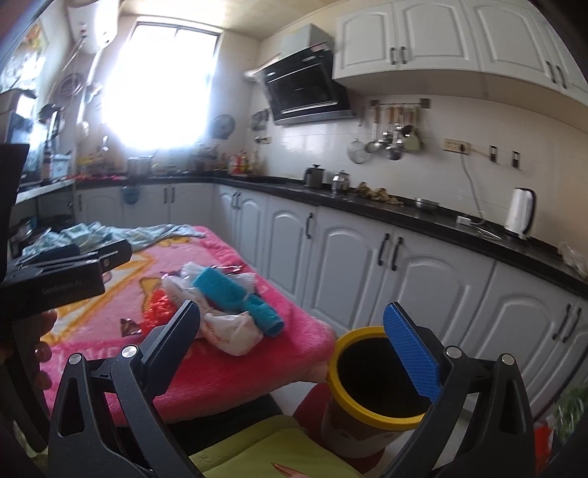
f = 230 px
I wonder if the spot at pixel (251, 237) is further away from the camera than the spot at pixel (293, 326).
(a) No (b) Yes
b
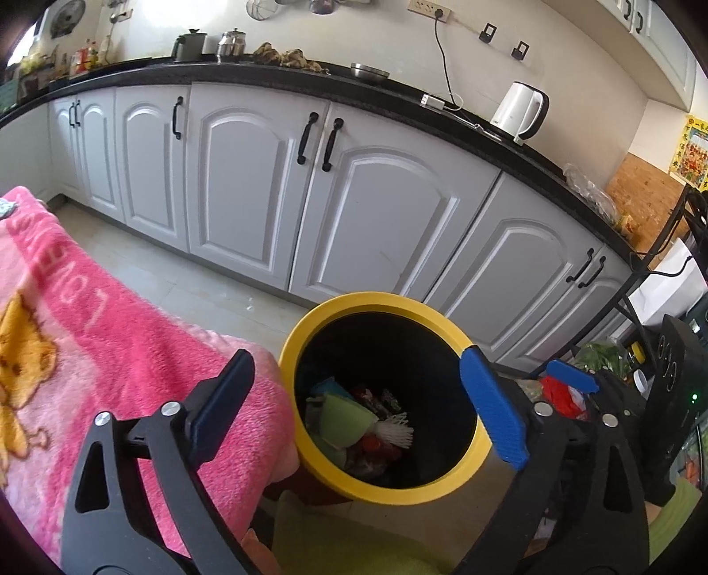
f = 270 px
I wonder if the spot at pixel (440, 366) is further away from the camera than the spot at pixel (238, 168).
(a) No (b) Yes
a
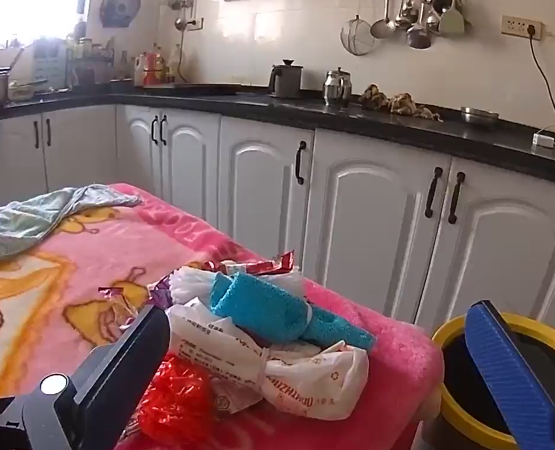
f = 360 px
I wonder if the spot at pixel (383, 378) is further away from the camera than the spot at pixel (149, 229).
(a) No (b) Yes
a
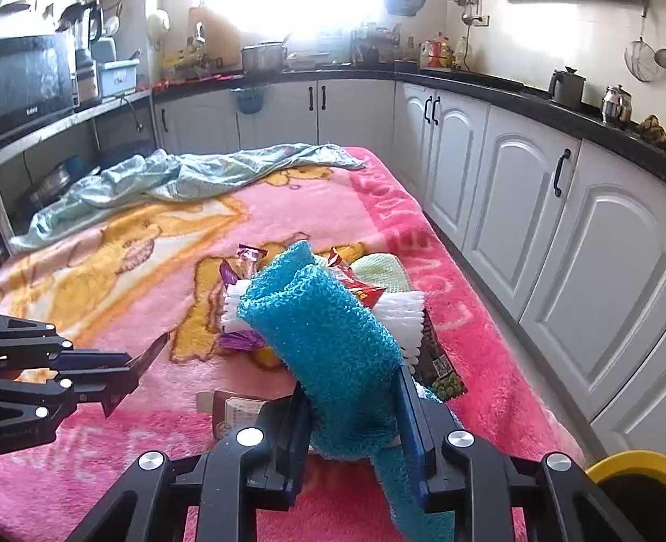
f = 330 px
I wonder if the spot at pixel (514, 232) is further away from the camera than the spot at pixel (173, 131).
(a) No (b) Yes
a
